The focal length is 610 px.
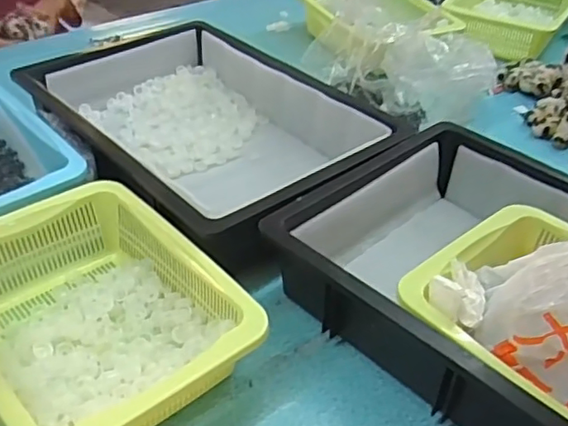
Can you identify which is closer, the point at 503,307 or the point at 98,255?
the point at 503,307

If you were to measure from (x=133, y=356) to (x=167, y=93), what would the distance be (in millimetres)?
534

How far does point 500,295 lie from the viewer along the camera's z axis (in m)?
0.486

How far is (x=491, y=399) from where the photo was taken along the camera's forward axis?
0.441 metres

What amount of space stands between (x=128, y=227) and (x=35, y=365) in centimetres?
17.8

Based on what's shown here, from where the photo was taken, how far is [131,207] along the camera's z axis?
0.631 meters

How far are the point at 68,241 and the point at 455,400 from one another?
418mm

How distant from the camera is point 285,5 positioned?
133.1cm

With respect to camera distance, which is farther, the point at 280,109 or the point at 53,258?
the point at 280,109

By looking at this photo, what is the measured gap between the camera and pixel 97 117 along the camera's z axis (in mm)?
911

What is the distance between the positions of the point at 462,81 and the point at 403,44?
0.346 ft

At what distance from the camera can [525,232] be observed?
619 millimetres

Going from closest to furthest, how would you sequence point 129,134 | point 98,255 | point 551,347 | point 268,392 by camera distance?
point 551,347 → point 268,392 → point 98,255 → point 129,134

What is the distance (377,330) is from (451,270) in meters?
0.088

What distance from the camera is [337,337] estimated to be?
58.0cm

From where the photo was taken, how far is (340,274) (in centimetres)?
52.6

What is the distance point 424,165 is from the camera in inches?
28.68

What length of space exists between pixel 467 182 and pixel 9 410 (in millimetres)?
547

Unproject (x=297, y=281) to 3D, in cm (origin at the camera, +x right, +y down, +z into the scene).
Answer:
(1.3, 6.7, 58.6)

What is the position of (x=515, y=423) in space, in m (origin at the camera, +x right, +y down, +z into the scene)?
(0.170, 0.154, 0.436)

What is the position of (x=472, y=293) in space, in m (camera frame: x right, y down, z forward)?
(0.163, 0.069, 0.519)

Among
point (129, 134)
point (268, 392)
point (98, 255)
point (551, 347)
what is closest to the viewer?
point (551, 347)

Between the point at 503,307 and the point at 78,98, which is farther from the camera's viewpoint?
the point at 78,98
